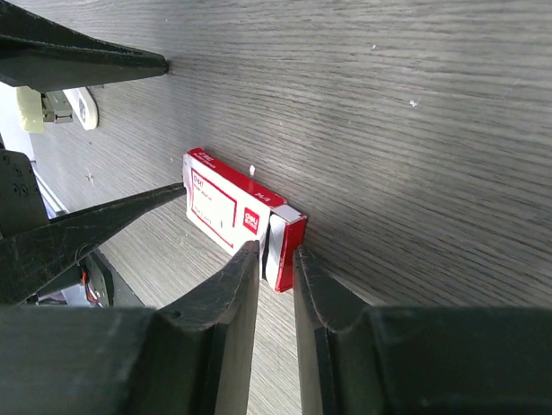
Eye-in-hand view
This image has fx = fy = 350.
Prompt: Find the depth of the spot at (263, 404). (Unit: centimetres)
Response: The spot at (263, 404) sits 22 cm from the camera.

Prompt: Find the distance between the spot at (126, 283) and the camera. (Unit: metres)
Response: Along the camera's viewing axis, the spot at (126, 283) is 0.38 m out.

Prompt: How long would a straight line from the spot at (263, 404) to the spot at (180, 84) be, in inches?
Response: The real-world distance between the spot at (263, 404) and the spot at (180, 84) is approximately 8 in.

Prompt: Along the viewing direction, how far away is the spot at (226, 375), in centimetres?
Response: Measured from the camera, the spot at (226, 375) is 6 cm away.

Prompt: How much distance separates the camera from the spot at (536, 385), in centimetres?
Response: The depth of the spot at (536, 385) is 3 cm.

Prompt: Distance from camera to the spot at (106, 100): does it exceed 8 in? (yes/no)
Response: Yes.

